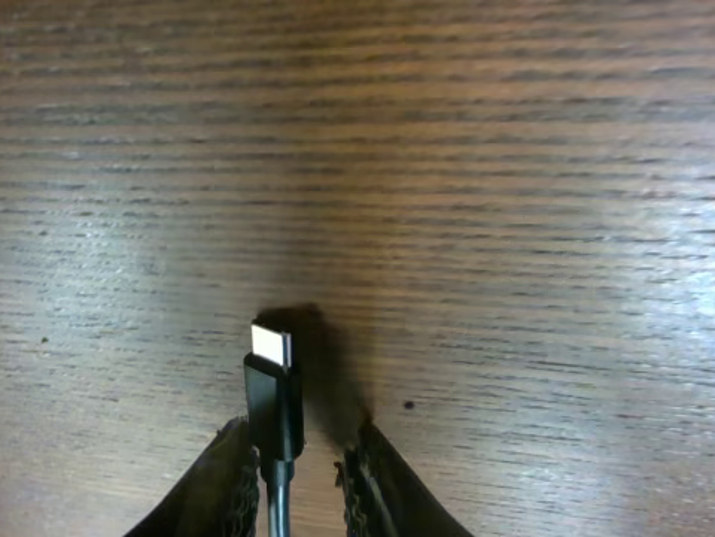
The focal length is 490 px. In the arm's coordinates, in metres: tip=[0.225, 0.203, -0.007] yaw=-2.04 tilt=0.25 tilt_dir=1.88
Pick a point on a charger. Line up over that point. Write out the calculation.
Charger: pixel (276, 394)
Spot straight below the gripper: (304, 444)
Gap right in the picture ~ -0.005 m
Gap up in the picture ~ 0.016 m
Picture right, in the arm's axes = (cos(yaw), sin(yaw)) = (cos(-2.04), sin(-2.04)) = (-0.452, -0.892)
Picture up, in the arm's axes = (-sin(yaw), cos(yaw)) = (0.892, -0.452)
Move = gap right * picture right + gap up * picture up = -0.005 * (-0.452, -0.892) + 0.016 * (0.892, -0.452) = (0.017, -0.003) m
Goal = tip + move = (0.225, 0.203) + (0.017, -0.003) = (0.242, 0.200) m
Length of the move = sqrt(0.017**2 + (-0.003)**2) = 0.017 m
Lined up before moving (within 0.02 m)? 0.017 < 0.02, so yes
